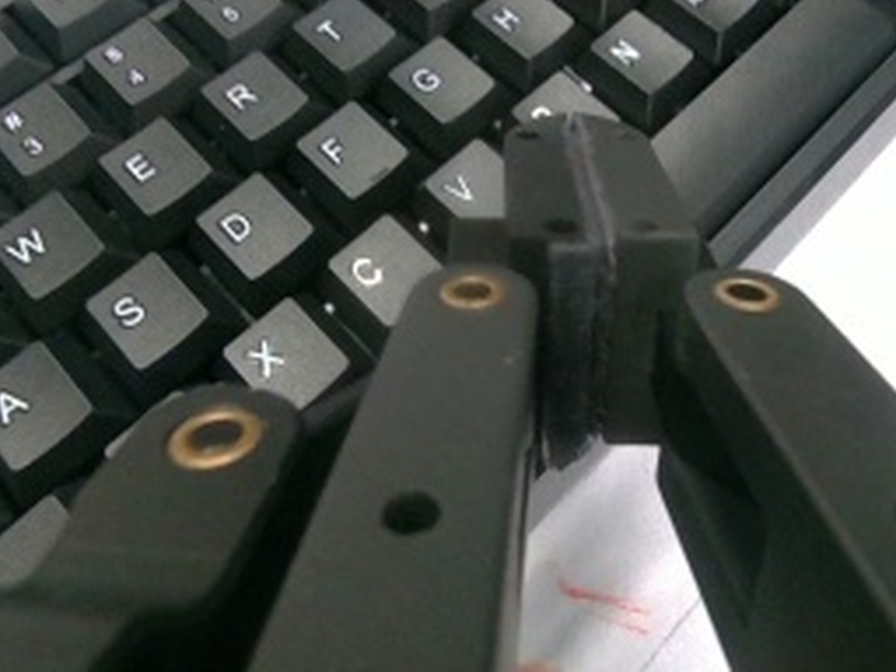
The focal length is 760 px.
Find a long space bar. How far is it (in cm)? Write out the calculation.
Location: (754, 117)
Endpoints: (734, 64), (806, 136)
Size in pixels = √((806 - 734)² + (136 - 64)²) = 102 px
True size ≈ 1.7 cm
Depth = focal length × true size / size in pixels = 760 × 1.7 / 102 = 12.7 cm
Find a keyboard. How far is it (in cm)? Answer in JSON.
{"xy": [131, 190], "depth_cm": 11.4}
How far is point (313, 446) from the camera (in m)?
0.065
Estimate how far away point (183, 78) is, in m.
0.125
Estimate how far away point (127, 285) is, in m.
0.108
